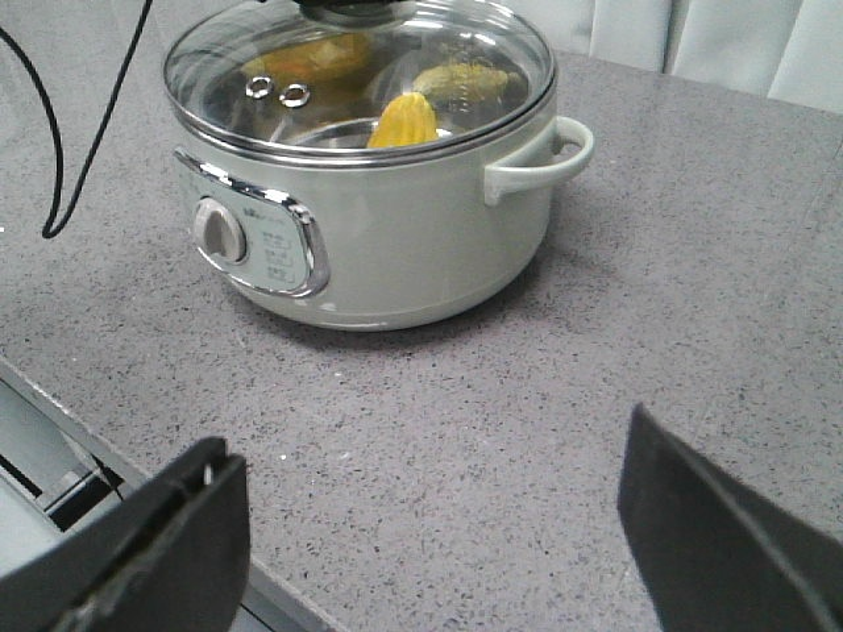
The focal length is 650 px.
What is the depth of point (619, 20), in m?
0.695
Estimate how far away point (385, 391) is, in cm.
38.7
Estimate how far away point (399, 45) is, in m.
0.495
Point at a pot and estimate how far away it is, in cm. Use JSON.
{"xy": [370, 163], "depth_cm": 32.0}
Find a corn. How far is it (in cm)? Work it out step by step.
Pixel: (408, 119)
Edges: (379, 123), (435, 115)
Apparent size = √((435 - 379)² + (123 - 115)²) = 57 px
Real size ≈ 4.1 cm
Depth = focal length × real size / apparent size = 650 × 4.1 / 57 = 46.8 cm
